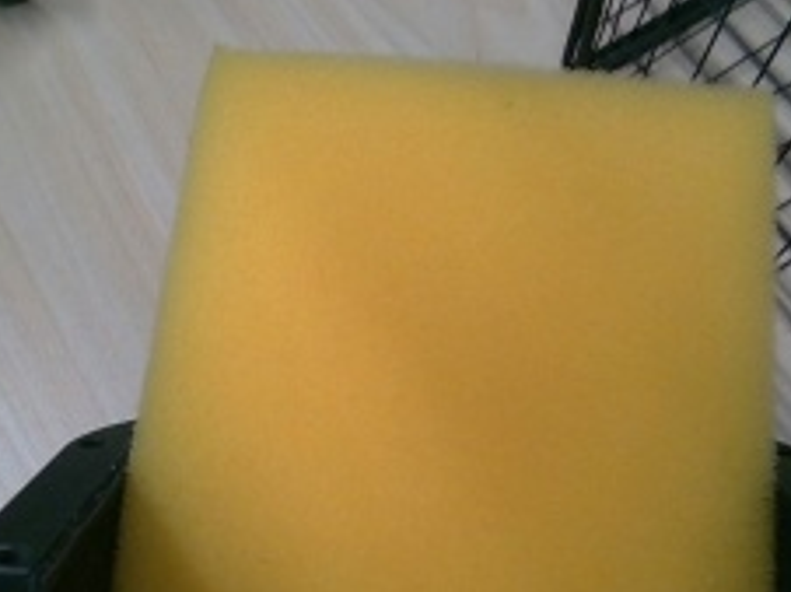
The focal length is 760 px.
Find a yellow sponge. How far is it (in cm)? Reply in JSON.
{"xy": [449, 464], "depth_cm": 8.0}
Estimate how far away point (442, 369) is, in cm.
8.1
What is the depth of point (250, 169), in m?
0.087
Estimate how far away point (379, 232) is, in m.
0.084
